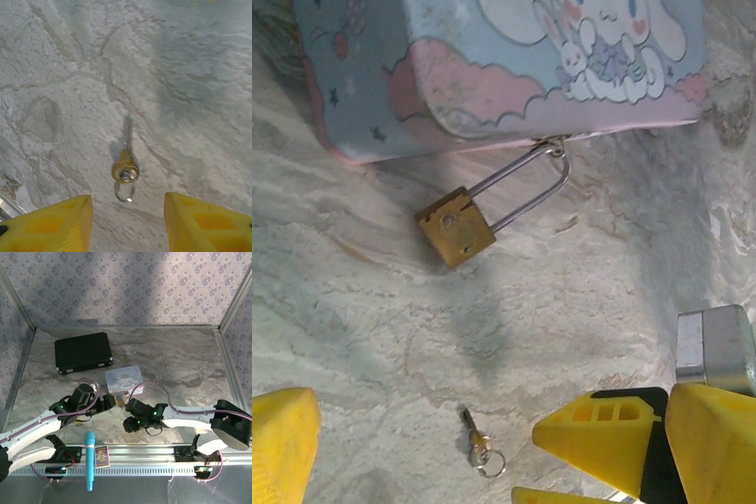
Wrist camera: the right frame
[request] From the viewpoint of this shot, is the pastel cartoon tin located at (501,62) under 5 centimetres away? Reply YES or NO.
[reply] NO.
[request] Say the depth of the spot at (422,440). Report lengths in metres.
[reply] 0.191 metres.
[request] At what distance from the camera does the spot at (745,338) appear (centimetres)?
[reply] 14.1 centimetres.
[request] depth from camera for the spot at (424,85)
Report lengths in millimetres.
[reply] 99 millimetres.
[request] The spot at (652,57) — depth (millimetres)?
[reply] 175 millimetres.
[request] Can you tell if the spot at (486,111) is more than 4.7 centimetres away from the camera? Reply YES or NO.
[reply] YES.
